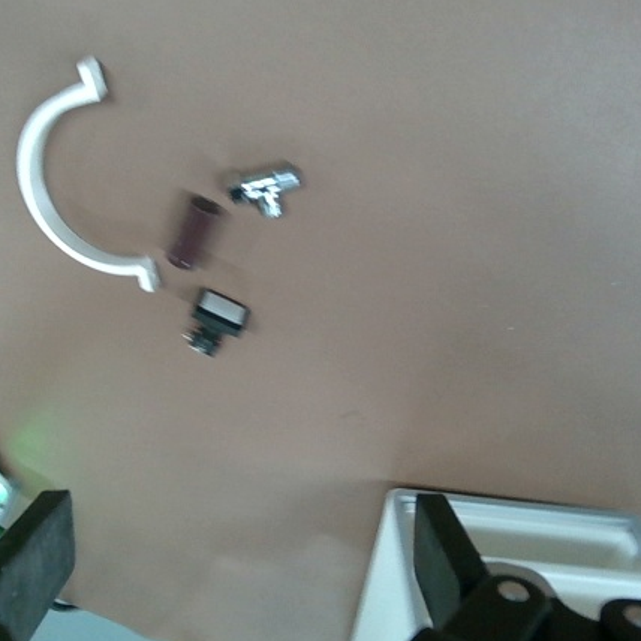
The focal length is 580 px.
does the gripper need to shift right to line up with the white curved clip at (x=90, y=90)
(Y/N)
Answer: N
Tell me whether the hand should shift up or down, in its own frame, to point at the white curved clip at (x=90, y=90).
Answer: up
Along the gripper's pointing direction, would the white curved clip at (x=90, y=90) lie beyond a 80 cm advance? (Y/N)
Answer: N
